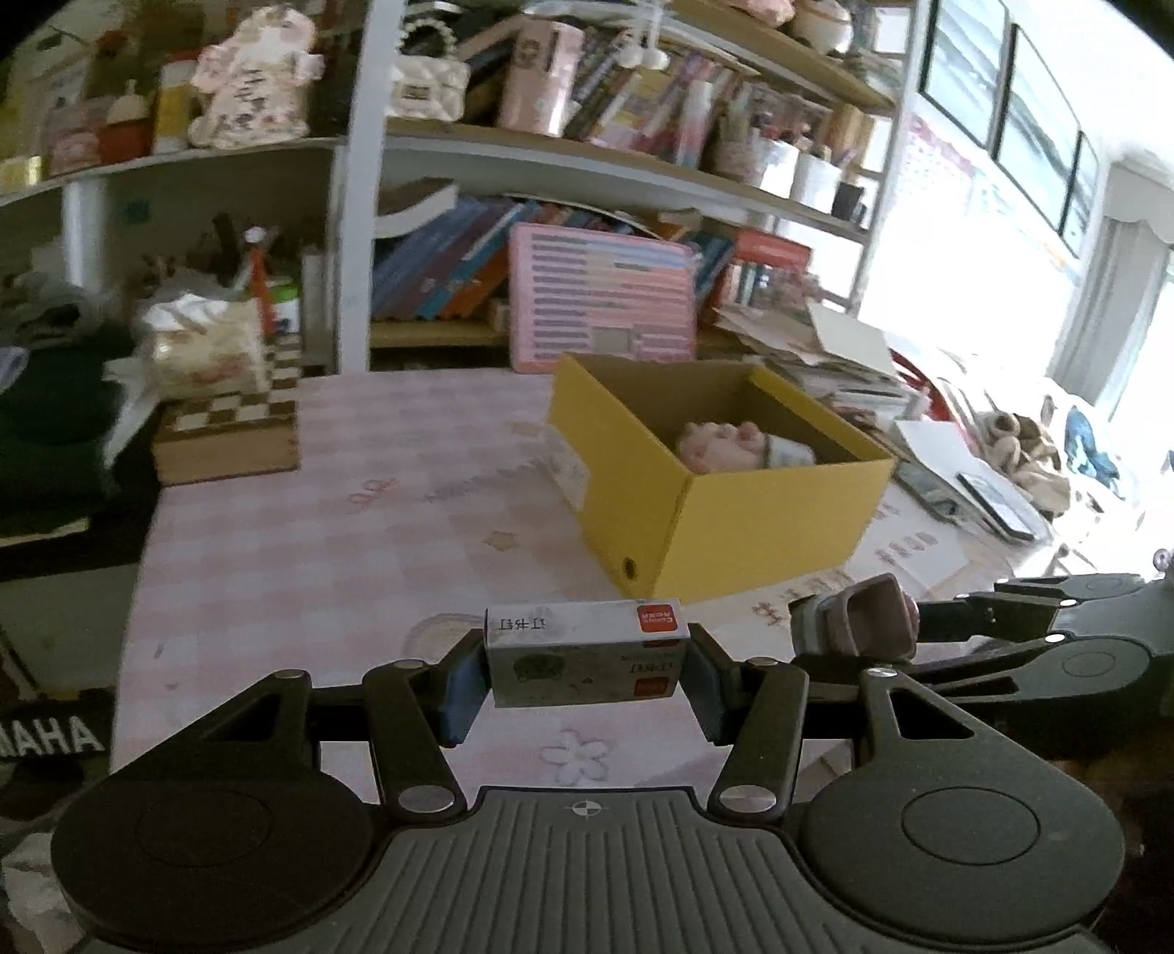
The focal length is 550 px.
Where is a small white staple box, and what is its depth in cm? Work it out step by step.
Location: (588, 652)
Edge pixels: (486, 657), (685, 649)
Size in pixels = sqrt((685 - 486)**2 + (657 - 649)**2) = 199 px
Actual size ~ 4.5 cm
Distance from the camera = focal length * actual size / size in pixels = 550 * 4.5 / 199 = 12.4 cm
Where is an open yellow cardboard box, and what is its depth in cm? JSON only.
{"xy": [761, 514], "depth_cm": 38.1}
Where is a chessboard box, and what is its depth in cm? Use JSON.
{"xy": [227, 440], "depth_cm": 40.8}
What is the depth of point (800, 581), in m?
0.459
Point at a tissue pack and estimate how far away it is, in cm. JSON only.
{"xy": [199, 351], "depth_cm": 40.6}
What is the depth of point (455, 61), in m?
0.491
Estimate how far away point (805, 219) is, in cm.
100.2
